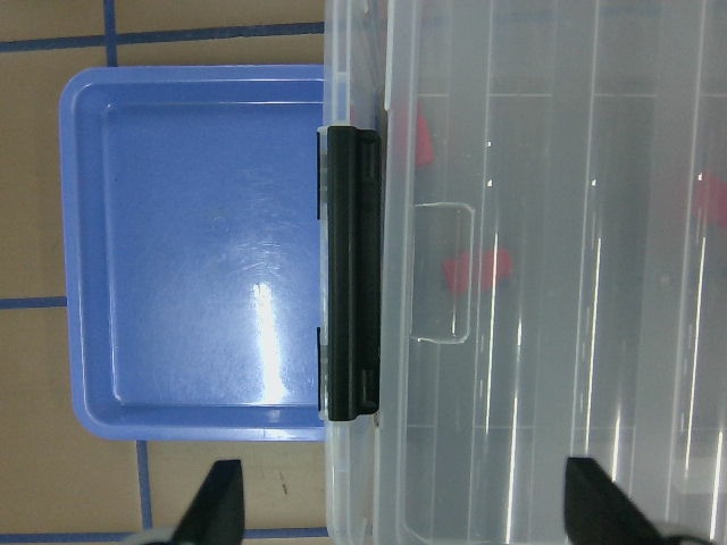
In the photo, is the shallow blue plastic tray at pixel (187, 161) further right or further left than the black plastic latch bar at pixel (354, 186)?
Left
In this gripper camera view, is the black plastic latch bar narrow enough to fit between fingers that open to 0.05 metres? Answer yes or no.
Yes
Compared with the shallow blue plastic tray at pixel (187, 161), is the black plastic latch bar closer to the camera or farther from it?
Closer
